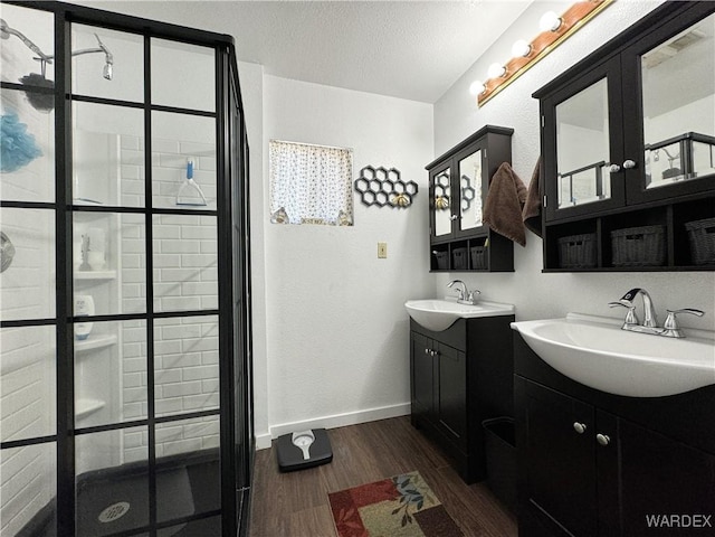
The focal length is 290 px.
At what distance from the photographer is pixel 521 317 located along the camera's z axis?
1.67 metres

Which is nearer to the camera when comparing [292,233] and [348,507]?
[348,507]

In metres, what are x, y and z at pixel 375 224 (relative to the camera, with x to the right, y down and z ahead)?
(0.15, -0.35, 2.35)

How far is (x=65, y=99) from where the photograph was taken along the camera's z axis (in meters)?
0.83

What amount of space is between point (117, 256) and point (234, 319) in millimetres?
406

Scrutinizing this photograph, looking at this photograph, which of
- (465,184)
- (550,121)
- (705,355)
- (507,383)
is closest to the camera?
(705,355)

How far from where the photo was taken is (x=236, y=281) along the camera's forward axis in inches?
46.2

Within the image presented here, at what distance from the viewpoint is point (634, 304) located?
117 centimetres

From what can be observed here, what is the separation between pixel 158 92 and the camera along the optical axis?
3.11 feet

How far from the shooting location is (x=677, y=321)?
3.33 feet

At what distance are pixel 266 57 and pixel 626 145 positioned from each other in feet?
6.71

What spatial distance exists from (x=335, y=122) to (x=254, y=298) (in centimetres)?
146

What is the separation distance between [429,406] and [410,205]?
1.53 meters

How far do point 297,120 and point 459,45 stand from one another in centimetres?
118

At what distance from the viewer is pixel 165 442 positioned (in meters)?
1.09

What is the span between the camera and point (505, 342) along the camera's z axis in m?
1.65

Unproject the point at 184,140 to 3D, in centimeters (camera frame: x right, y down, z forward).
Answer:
(-64, -47, 109)

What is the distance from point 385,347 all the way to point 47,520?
6.21 feet

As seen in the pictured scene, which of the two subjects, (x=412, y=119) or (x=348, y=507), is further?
(x=412, y=119)

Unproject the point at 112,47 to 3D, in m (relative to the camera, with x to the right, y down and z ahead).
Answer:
(-0.80, -0.72, 0.95)

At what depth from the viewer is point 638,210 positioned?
1044mm

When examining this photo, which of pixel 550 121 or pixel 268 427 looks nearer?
pixel 550 121

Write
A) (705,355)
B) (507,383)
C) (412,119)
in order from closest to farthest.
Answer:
(705,355), (507,383), (412,119)
